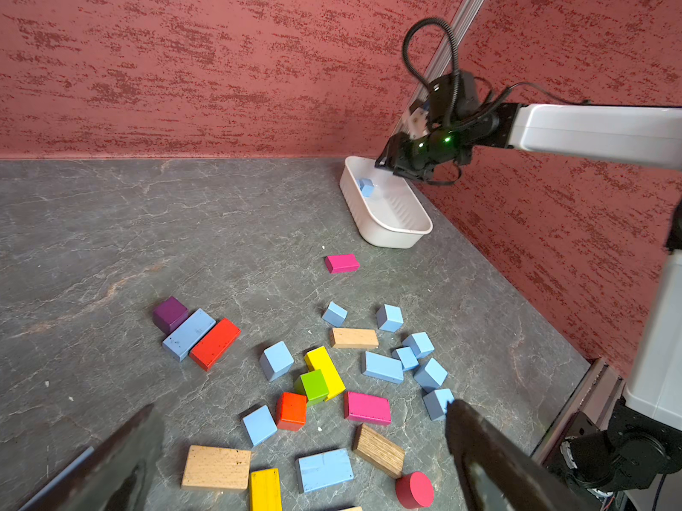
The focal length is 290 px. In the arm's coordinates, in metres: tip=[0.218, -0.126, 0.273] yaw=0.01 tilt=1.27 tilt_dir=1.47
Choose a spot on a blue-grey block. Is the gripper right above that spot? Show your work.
Blue-grey block: at (380, 366)
Going straight down, the gripper lands at: (216, 509)
Error right in the picture ~ 0.201 m
Error up in the picture ~ 0.154 m
Picture right, in the arm's axes = (cos(yaw), sin(yaw)) = (cos(0.01), sin(0.01)) = (1.000, 0.010)
Picture up, in the arm's axes = (-sin(yaw), cos(yaw)) = (-0.010, 1.000)
Move = error right * picture right + error up * picture up = 0.201 * (1.000, 0.010) + 0.154 * (-0.010, 1.000) = (0.199, 0.156) m
New position = tip + move = (0.218, -0.126) + (0.199, 0.156) = (0.417, 0.030) m
Distance to move = sqrt(0.199**2 + 0.156**2) = 0.253 m
Lined up (within 0.02 m)? 0.253 >= 0.02, so no
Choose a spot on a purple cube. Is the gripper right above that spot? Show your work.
Purple cube: at (169, 314)
Going straight down, the gripper lands at: (216, 509)
Error right in the picture ~ -0.094 m
Error up in the picture ~ 0.166 m
Picture right, in the arm's axes = (cos(yaw), sin(yaw)) = (cos(0.01), sin(0.01)) = (1.000, 0.010)
Picture up, in the arm's axes = (-sin(yaw), cos(yaw)) = (-0.010, 1.000)
Move = error right * picture right + error up * picture up = -0.094 * (1.000, 0.010) + 0.166 * (-0.010, 1.000) = (-0.096, 0.165) m
New position = tip + move = (0.218, -0.126) + (-0.096, 0.165) = (0.122, 0.039) m
Distance to move = sqrt((-0.096)**2 + 0.165**2) = 0.191 m
Lined up (within 0.02 m)? 0.191 >= 0.02, so no
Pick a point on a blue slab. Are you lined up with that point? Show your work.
Blue slab: at (195, 327)
Going straight down, the gripper lands at: (216, 509)
Error right in the picture ~ -0.063 m
Error up in the picture ~ 0.165 m
Picture right, in the arm's axes = (cos(yaw), sin(yaw)) = (cos(0.01), sin(0.01)) = (1.000, 0.010)
Picture up, in the arm's axes = (-sin(yaw), cos(yaw)) = (-0.010, 1.000)
Move = error right * picture right + error up * picture up = -0.063 * (1.000, 0.010) + 0.165 * (-0.010, 1.000) = (-0.065, 0.164) m
New position = tip + move = (0.218, -0.126) + (-0.065, 0.164) = (0.153, 0.038) m
Distance to move = sqrt((-0.065)**2 + 0.164**2) = 0.176 m
Lined up (within 0.02 m)? 0.176 >= 0.02, so no
